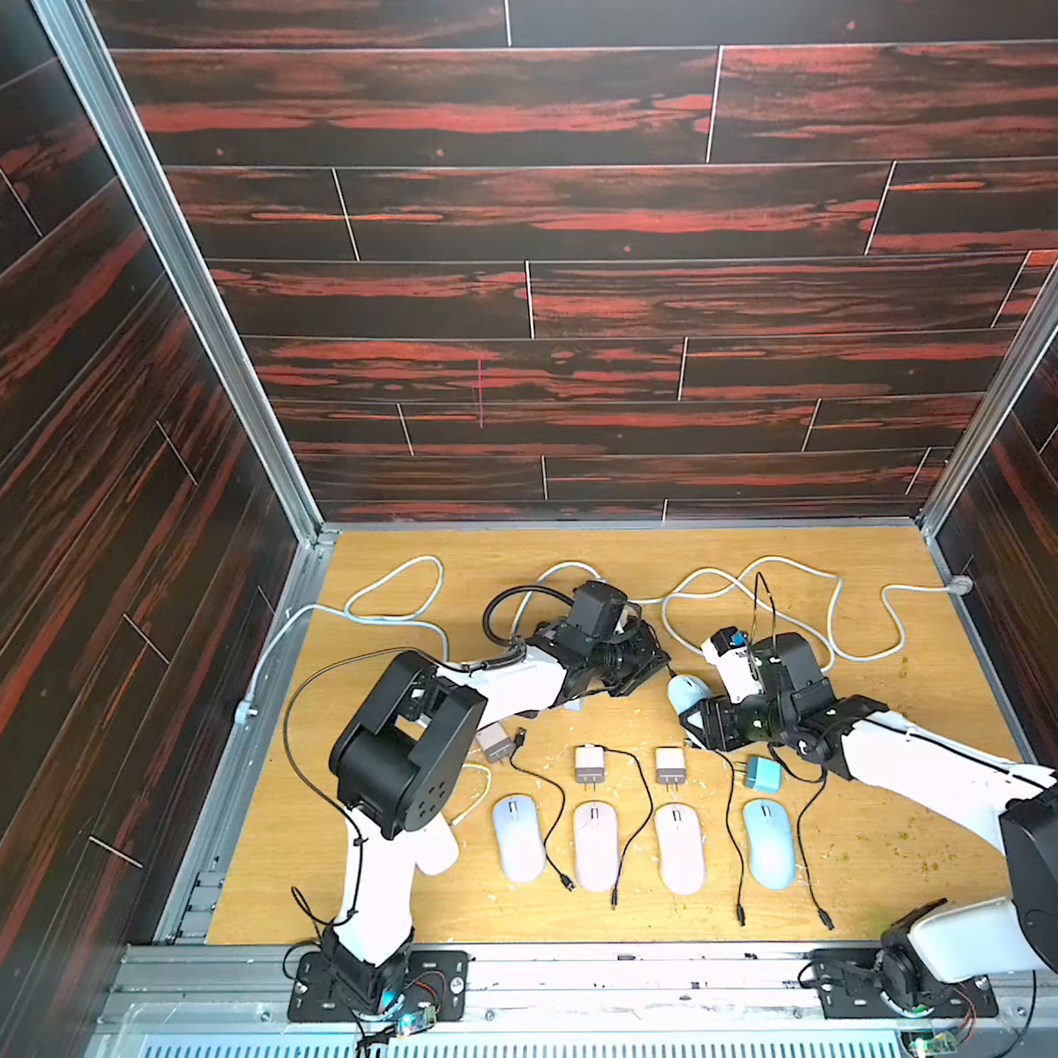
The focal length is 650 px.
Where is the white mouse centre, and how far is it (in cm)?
(516, 818), 84.7 cm
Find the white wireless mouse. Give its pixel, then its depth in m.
(448, 847), 0.850 m
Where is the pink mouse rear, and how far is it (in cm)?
(683, 863), 83.4 cm
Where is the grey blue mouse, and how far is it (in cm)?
(771, 854), 83.3 cm
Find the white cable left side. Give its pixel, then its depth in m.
(246, 711), 1.012 m
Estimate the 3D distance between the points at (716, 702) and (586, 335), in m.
0.556
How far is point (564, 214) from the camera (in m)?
0.820
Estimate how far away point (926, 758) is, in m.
0.552
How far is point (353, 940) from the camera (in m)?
0.632
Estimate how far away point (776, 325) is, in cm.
93.7
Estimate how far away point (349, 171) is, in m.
0.794
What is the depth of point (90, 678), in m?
0.725
